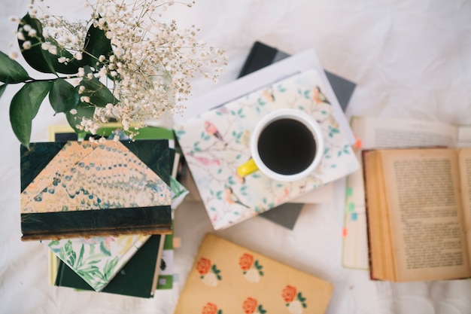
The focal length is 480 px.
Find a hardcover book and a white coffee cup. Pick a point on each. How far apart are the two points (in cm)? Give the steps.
Hardcover book: at (342, 94), depth ≈ 67.9 cm
White coffee cup: at (285, 146), depth ≈ 57.8 cm
Gap in the image plane ≈ 11.9 cm
Depth gap = 67.9 - 57.8 = 10.1 cm
Straight-line distance = √(gap in the image plane² + depth gap²) = √(11.9² + 10.1²) = 15.6 cm
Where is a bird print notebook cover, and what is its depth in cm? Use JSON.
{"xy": [232, 149], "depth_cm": 61.1}
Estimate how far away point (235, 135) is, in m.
0.61
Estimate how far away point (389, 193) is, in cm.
65.2
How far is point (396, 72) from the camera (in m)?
0.70
